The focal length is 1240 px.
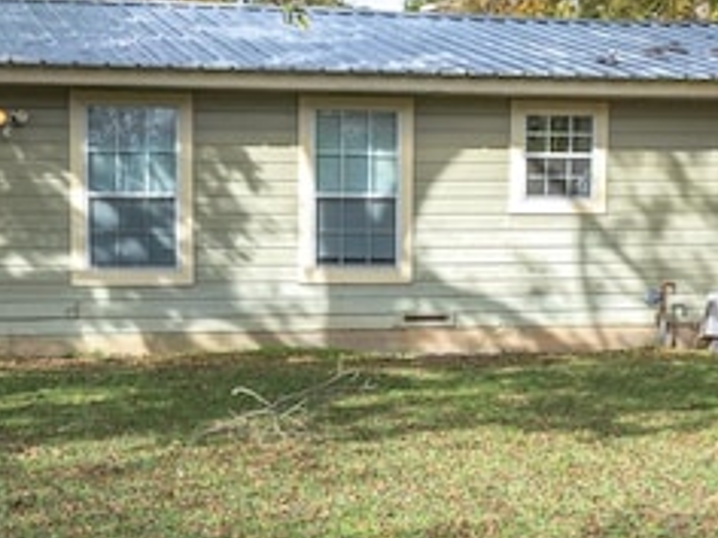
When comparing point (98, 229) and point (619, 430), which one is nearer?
point (619, 430)

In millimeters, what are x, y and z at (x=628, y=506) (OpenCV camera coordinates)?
(1122, 1002, 5347)

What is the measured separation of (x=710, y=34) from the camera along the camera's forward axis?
1449cm

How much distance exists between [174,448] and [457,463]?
59.6 inches

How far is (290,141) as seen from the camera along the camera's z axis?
37.5 feet

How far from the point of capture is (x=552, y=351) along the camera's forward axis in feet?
39.8

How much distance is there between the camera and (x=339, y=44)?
40.3ft

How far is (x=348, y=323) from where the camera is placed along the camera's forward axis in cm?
1168

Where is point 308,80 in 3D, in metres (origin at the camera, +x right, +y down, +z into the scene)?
(-0.45, -1.65, 10.91)

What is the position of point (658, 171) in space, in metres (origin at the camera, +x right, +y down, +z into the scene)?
(2.90, -0.95, 12.54)

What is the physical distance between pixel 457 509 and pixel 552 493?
539 millimetres

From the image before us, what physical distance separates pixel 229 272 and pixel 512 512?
642 cm

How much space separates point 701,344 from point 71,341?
6.16m

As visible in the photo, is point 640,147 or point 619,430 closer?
point 619,430

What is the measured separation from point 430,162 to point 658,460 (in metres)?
5.80

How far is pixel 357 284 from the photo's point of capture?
1167 cm

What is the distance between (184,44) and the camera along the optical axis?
38.0ft

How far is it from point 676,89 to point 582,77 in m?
1.03

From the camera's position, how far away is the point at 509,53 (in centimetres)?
1250

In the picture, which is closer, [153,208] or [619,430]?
[619,430]

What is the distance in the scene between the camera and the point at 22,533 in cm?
472
